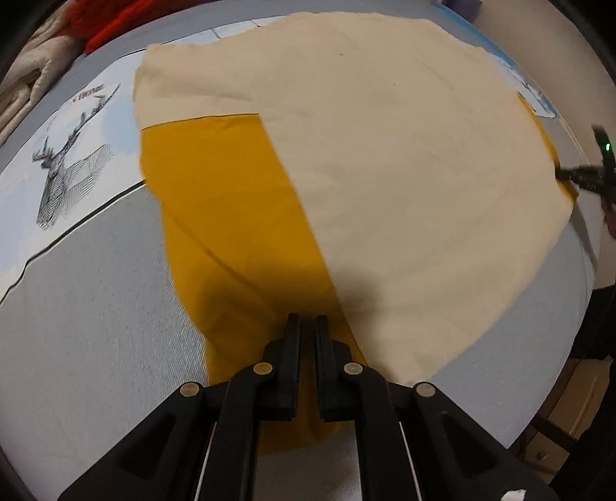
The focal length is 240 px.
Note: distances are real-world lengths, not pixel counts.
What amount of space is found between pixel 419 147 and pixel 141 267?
188 mm

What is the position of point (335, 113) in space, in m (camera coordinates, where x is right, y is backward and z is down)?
(0.018, -0.131, -0.095)

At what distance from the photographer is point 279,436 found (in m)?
0.093

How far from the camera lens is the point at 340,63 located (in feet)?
0.470

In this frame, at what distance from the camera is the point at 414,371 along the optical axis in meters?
0.103

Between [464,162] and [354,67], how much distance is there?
0.389ft

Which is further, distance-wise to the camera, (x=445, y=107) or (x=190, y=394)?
(x=445, y=107)

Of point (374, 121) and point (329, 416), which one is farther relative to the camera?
point (374, 121)

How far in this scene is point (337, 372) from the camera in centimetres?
7.5

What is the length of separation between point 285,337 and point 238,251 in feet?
0.149

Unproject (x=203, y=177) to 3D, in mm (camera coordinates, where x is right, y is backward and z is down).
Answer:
(-55, -112, -45)

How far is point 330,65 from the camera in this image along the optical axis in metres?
0.140

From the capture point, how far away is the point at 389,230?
0.386ft

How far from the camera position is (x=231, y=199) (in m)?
0.111

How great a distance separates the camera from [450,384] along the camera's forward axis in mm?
102

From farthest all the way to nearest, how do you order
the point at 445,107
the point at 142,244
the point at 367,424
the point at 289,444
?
the point at 445,107 > the point at 142,244 > the point at 289,444 > the point at 367,424

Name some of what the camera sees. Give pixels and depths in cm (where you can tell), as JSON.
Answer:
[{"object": "mustard panel", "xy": [216, 215], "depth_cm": 10.9}, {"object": "grey bed cover", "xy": [96, 301]}]

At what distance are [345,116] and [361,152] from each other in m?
0.031
